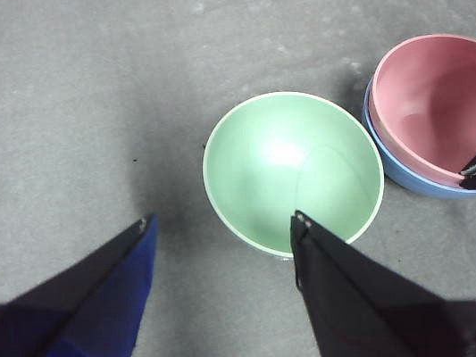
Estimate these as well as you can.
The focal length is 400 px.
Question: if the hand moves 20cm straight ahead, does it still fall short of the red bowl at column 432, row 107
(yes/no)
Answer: Yes.

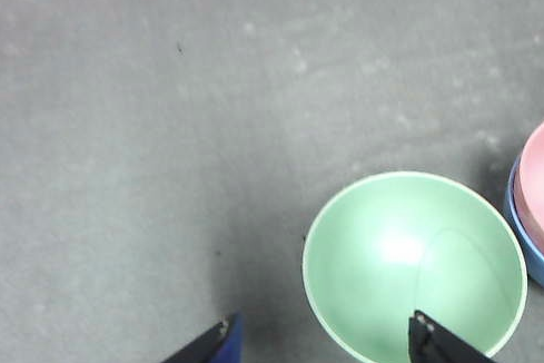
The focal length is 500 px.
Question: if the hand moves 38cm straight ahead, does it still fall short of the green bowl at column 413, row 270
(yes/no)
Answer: No.

